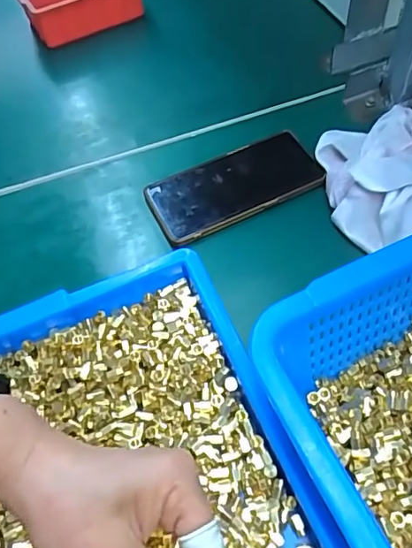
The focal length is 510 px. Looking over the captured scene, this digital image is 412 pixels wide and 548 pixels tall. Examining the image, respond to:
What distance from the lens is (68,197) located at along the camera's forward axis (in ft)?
1.622

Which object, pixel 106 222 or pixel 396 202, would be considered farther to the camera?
pixel 106 222

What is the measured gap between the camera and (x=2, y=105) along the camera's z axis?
1.344 metres

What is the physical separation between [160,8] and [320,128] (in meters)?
0.346

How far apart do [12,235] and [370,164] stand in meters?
0.333

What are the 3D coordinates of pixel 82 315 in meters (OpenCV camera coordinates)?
(-0.093, 0.030, 0.389)

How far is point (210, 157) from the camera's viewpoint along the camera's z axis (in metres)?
0.500

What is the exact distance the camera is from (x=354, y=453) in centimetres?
33.5

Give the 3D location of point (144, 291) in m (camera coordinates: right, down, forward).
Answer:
(-0.047, 0.013, 0.399)

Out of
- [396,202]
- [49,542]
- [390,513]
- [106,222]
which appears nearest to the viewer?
[49,542]

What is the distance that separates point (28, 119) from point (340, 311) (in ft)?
3.872

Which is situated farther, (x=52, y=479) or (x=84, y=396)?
(x=84, y=396)

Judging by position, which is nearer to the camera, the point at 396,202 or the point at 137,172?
the point at 396,202

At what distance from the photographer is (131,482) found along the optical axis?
24.0cm

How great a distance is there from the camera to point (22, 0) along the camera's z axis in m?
0.615

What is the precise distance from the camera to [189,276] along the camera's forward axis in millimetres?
402

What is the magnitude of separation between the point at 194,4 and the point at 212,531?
71.5cm

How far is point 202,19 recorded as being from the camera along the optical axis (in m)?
0.708

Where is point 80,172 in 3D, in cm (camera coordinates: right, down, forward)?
(-12.7, -10.2, 51.3)

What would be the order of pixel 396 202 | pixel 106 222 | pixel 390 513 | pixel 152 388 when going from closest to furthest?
pixel 390 513 → pixel 152 388 → pixel 396 202 → pixel 106 222

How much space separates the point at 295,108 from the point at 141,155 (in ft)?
0.579

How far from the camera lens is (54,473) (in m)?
0.244

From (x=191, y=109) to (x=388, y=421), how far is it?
390mm
